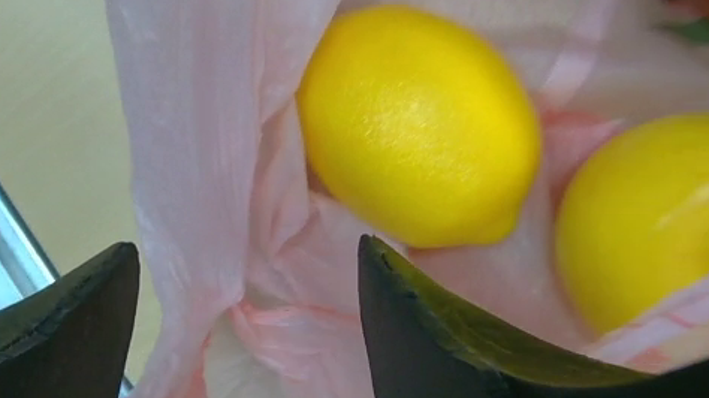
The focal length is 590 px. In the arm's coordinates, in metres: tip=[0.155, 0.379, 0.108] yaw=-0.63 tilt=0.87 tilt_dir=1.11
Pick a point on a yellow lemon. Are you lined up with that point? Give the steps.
Yellow lemon: pixel (422, 124)
Spot straight below the gripper: (292, 223)
Error right in the image ≈ 0.045 m
Error up in the image ≈ 0.034 m
Image right, in the arm's axes = (cos(yaw), sin(yaw)) = (cos(-0.63), sin(-0.63)) = (0.808, -0.589)
Image up, in the arm's axes = (-sin(yaw), cos(yaw)) = (0.589, 0.808)
Move = error right × image right + error up × image up = 0.045 × (0.808, -0.589) + 0.034 × (0.589, 0.808) = (0.056, 0.001) m
Goal = tip + move = (0.155, 0.379) + (0.056, 0.001) = (0.211, 0.380) m
Length of the move = √(0.056² + 0.001²) = 0.056 m
Lined up (within 0.02 m)? 0.056 ≥ 0.02, so no
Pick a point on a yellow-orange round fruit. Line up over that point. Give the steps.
Yellow-orange round fruit: pixel (646, 217)
Spot straight below the gripper: (292, 223)
Error right in the image ≈ 0.108 m
Error up in the image ≈ 0.006 m
Image right, in the arm's axes = (cos(yaw), sin(yaw)) = (cos(-0.63), sin(-0.63)) = (0.808, -0.589)
Image up, in the arm's axes = (-sin(yaw), cos(yaw)) = (0.589, 0.808)
Move = error right × image right + error up × image up = 0.108 × (0.808, -0.589) + 0.006 × (0.589, 0.808) = (0.091, -0.059) m
Goal = tip + move = (0.155, 0.379) + (0.091, -0.059) = (0.246, 0.320) m
Length of the move = √(0.091² + (-0.059)²) = 0.108 m
Lined up before the move (within 0.02 m)? 0.108 ≥ 0.02, so no
